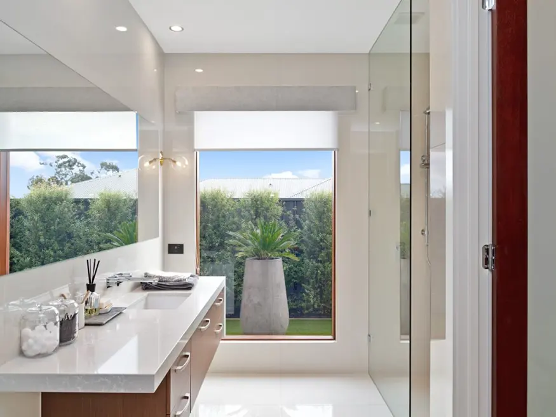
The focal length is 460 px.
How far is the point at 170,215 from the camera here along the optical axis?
3670 millimetres

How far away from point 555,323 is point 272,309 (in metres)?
2.52

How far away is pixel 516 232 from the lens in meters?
1.46

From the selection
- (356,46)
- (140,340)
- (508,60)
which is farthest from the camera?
(356,46)

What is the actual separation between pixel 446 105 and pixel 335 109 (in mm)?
2030

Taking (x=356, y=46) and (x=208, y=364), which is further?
(x=356, y=46)

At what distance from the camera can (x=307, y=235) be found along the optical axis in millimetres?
3738

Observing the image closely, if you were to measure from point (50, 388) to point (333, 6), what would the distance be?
2.51 metres

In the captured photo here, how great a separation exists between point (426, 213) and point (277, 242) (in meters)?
1.55

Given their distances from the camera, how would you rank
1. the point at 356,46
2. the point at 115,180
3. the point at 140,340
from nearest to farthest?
the point at 140,340 < the point at 115,180 < the point at 356,46

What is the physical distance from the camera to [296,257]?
373 centimetres

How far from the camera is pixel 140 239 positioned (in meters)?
2.99

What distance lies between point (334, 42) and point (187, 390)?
261 cm

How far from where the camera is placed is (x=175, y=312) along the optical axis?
86.3 inches

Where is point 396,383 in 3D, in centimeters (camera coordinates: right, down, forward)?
(72, 107, 279)

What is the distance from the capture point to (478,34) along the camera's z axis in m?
1.49

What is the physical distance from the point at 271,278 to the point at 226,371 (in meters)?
0.81

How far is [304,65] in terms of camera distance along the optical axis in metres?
3.62

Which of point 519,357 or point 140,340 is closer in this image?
point 519,357

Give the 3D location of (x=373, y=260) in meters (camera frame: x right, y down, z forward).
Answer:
(0.71, 0.38, 3.38)

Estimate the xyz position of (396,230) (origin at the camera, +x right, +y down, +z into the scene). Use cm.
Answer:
(72, 13, 276)

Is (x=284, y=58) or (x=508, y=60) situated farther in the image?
(x=284, y=58)

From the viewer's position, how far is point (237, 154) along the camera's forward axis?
371 cm
